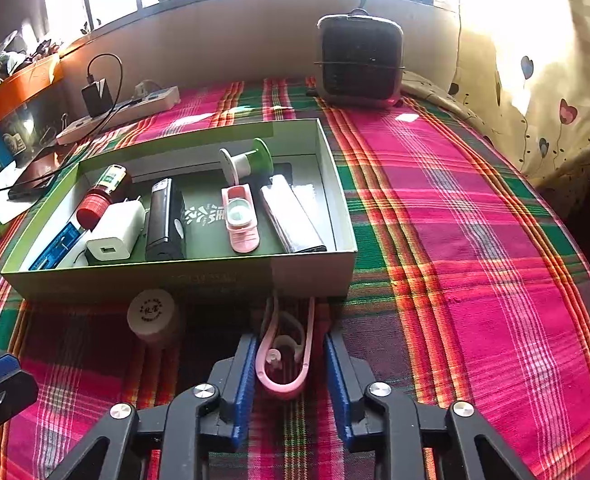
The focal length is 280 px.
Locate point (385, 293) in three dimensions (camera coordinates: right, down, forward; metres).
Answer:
(0.049, 0.028, 0.143)

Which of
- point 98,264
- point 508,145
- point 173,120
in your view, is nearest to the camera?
point 98,264

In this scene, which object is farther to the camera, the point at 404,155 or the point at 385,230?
the point at 404,155

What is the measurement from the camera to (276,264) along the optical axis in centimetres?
12.0

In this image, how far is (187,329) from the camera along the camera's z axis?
131 millimetres

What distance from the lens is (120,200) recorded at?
0.636 feet

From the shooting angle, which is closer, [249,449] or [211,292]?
[249,449]

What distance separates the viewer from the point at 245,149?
229mm

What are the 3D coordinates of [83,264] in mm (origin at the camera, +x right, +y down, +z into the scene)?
(-146, 13, 152)

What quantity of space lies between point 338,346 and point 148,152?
0.227 meters

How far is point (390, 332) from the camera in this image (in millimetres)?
127

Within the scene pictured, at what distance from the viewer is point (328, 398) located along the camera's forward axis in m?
0.106

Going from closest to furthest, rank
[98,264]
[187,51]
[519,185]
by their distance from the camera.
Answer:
[98,264]
[519,185]
[187,51]

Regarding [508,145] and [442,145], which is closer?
[442,145]

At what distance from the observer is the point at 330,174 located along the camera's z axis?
0.178 m

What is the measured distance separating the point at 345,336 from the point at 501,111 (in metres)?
0.532

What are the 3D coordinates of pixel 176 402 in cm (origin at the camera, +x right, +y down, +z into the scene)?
(-3.4, 4.6, 6.5)

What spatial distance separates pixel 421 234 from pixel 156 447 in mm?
182

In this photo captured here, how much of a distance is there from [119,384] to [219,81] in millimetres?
563

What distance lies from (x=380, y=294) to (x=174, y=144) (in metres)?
0.205

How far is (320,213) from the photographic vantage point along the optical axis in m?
0.186

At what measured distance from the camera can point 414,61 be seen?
0.454 metres

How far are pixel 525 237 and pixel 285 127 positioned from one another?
220mm
